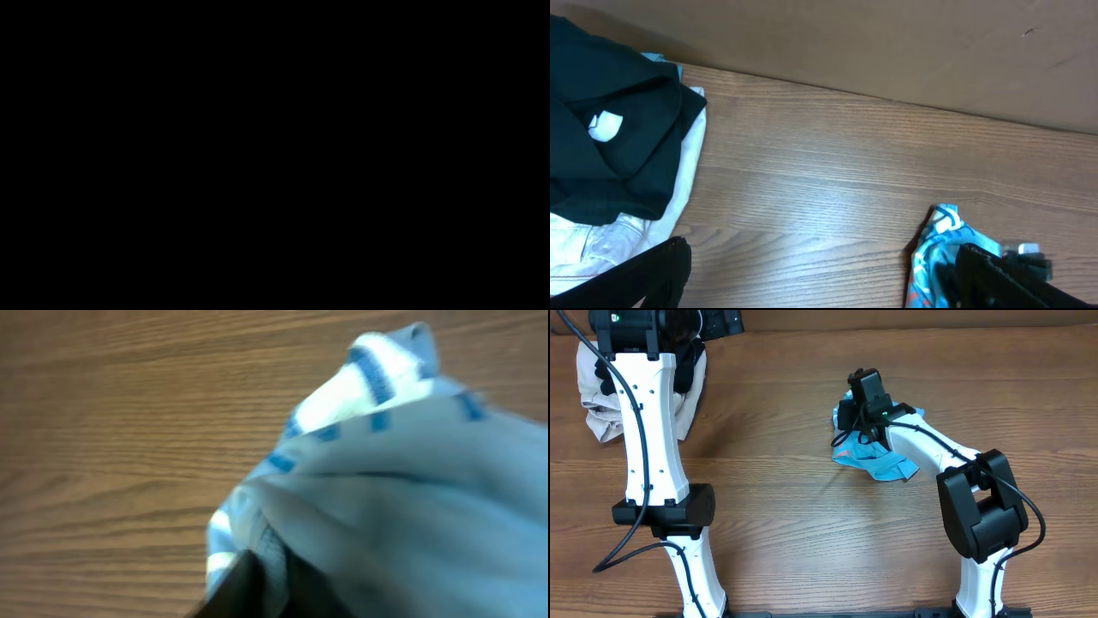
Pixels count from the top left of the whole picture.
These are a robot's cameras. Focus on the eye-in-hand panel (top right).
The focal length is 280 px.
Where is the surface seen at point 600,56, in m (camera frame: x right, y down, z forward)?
(-0.224, -0.097, 0.273)

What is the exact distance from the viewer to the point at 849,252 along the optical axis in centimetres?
43.6

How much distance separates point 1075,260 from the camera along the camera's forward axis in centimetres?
52.7

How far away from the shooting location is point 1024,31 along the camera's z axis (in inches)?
11.96

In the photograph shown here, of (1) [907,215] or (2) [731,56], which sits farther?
(1) [907,215]

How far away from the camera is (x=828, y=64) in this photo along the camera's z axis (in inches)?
16.44

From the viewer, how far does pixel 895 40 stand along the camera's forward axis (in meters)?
0.34

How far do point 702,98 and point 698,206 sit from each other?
0.509 ft

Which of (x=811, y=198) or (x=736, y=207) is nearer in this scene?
(x=736, y=207)

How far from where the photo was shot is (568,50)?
0.873 ft

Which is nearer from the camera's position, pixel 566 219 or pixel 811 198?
pixel 566 219

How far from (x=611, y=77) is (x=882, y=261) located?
428mm

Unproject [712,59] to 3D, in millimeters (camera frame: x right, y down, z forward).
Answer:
(-179, -151, 438)

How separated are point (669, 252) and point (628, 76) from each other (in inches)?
10.69

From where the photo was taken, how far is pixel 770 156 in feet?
1.46

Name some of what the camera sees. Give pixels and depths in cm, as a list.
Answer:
- black garment (611,136): 28.0 cm

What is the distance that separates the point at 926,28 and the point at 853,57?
0.353 ft

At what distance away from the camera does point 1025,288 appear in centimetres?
6.5
